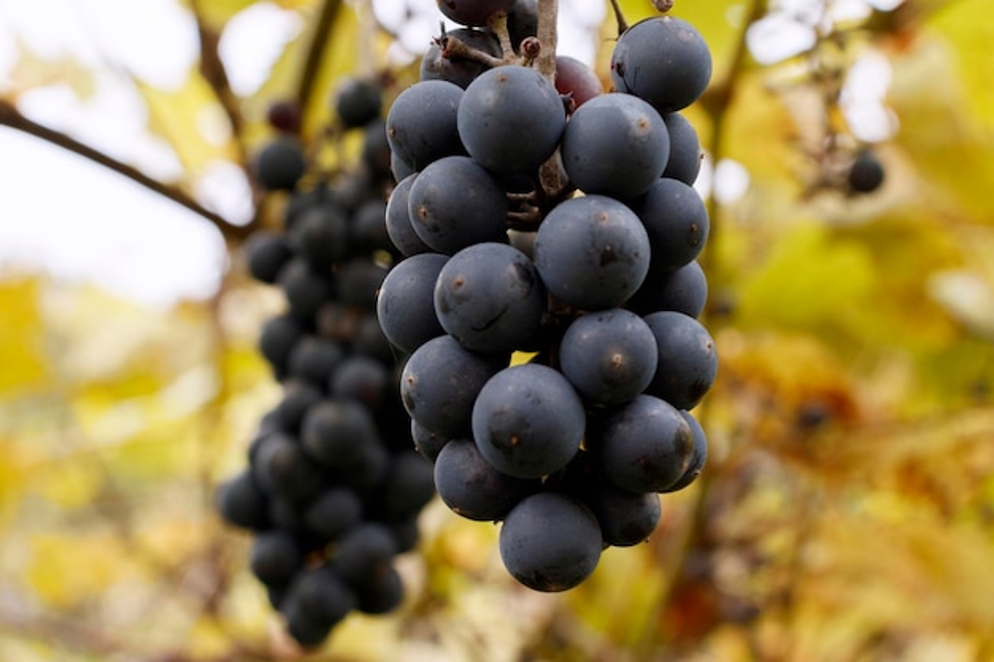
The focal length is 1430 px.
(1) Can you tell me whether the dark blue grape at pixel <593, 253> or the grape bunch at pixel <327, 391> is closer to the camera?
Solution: dark blue grape
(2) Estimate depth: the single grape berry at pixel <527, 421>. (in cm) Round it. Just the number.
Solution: 21
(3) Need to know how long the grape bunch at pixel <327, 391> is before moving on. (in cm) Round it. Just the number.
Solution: 14
